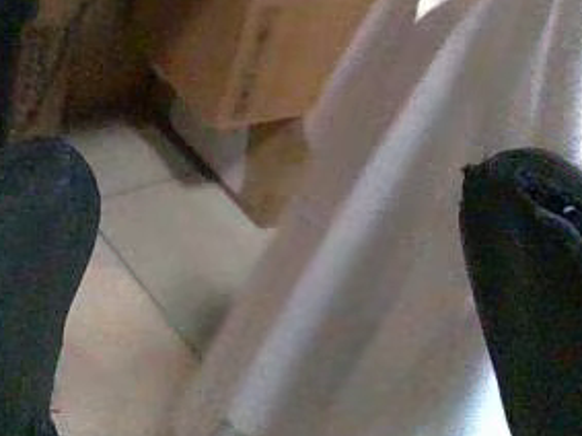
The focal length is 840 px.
How far is the spot at (x=494, y=93) from where the picture was taken in mm? Reply in plain English.
291 mm or so.
Determine the distance from the spot at (x=144, y=373) to the spot at (x=482, y=256). Answer in mm. Reply in plain English.
That's roughly 962 mm.
Distance, the spot at (x=494, y=93) to the spot at (x=519, y=7) in mm? Reply in plain English.
Roughly 30 mm in a straight line.
If I drew a straight line from the spot at (x=576, y=239) to the spot at (x=270, y=46), how long would it be in mm? Reply in plain English.
roughly 944 mm
The spot at (x=576, y=239) is how far from the camera in mm? Reply in plain English.
About 79 mm from the camera.
